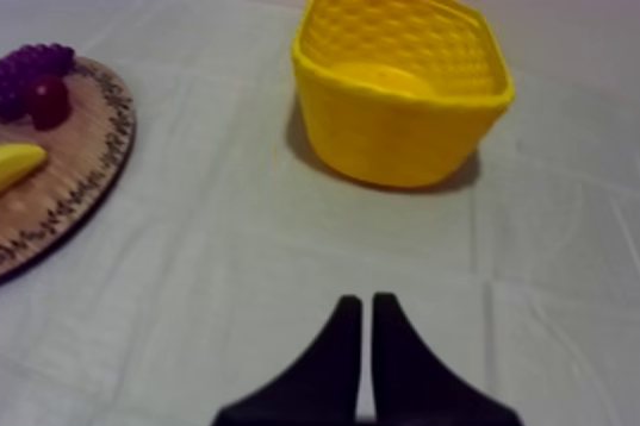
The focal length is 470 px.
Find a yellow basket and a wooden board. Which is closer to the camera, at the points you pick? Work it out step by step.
Yellow basket: pixel (420, 47), depth: about 48.4 cm
Wooden board: pixel (42, 208), depth: about 29.0 cm
Depths: 29.0 < 48.4
Answer: wooden board
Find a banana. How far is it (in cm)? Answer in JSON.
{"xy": [2, 165], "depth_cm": 28.0}
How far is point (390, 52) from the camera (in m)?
0.502
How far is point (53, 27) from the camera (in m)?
0.454
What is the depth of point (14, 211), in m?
0.286
